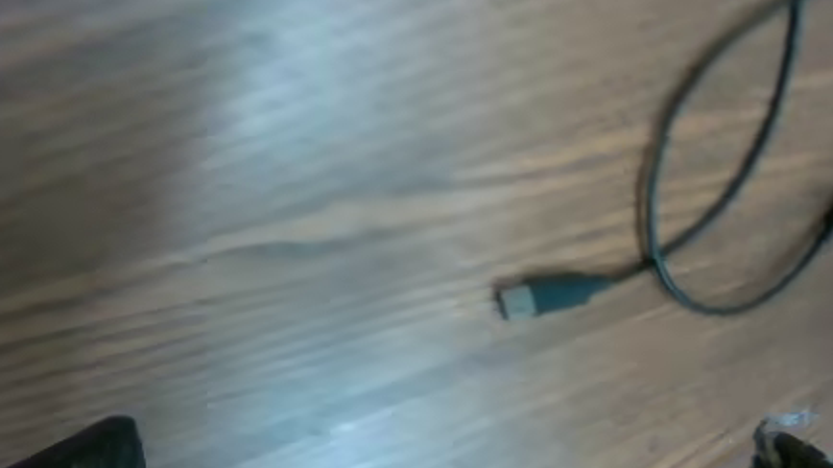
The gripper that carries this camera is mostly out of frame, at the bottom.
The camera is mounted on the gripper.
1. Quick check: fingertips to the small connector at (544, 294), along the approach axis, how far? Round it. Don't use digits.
Fifteen centimetres
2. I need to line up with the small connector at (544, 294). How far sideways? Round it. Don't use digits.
Four centimetres to the right
